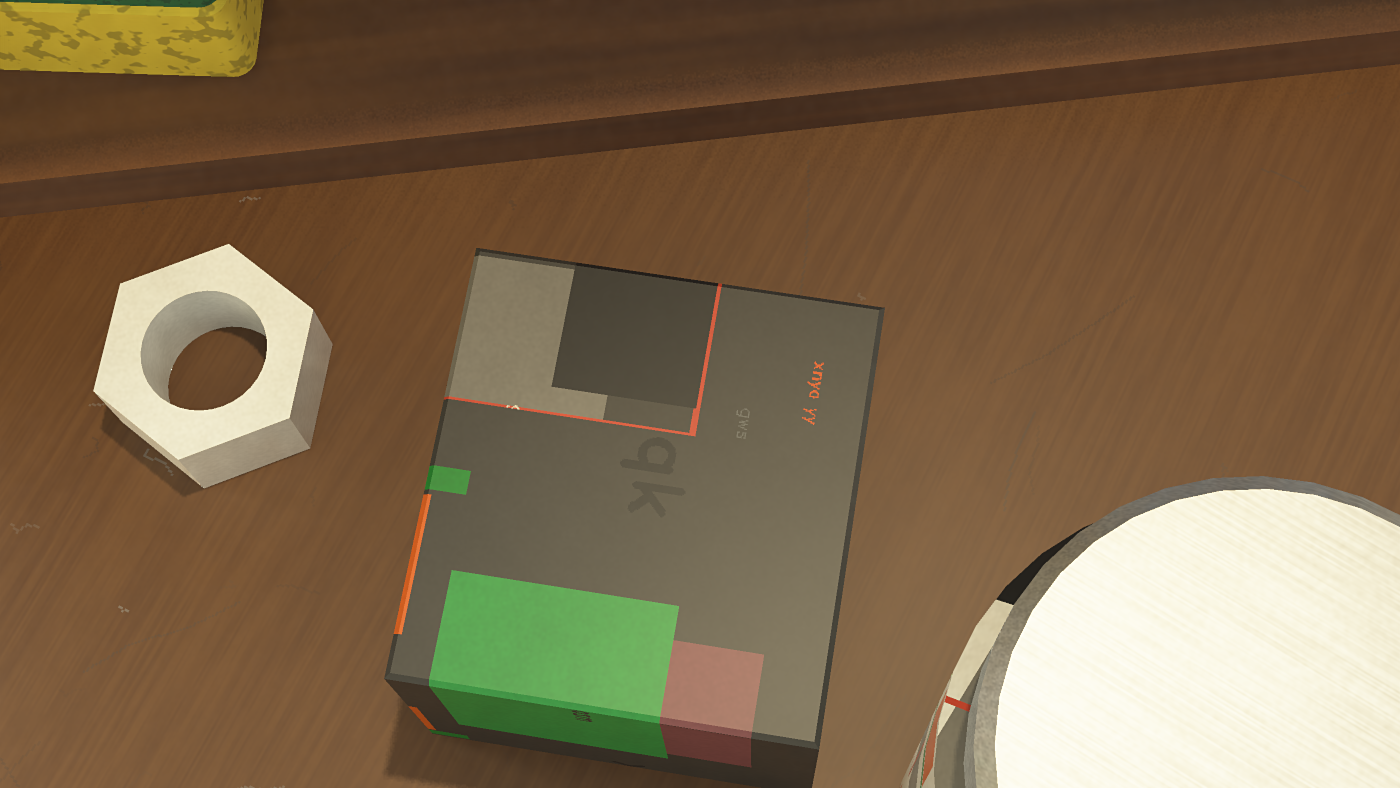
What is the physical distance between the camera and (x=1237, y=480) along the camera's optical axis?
0.757 feet

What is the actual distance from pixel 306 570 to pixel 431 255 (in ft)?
0.190

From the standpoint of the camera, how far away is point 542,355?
0.308m

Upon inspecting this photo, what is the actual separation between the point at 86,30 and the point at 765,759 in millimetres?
160

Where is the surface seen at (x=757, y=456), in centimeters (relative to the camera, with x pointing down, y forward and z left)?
(0.9, 30.2, -0.8)

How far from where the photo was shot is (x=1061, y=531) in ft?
1.140

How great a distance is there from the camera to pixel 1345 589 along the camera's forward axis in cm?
22.5

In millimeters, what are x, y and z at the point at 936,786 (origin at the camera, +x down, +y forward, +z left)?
(44, 240, -26)

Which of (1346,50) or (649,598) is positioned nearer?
(649,598)

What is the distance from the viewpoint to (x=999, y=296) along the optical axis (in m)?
0.360

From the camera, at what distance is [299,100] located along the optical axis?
360 mm

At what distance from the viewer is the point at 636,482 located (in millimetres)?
301

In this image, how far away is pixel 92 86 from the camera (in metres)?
0.362

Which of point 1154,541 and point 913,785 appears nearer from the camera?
point 1154,541

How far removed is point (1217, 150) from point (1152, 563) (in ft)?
0.521

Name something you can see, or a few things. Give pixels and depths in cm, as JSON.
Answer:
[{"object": "box", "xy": [638, 520], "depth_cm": 30.0}]
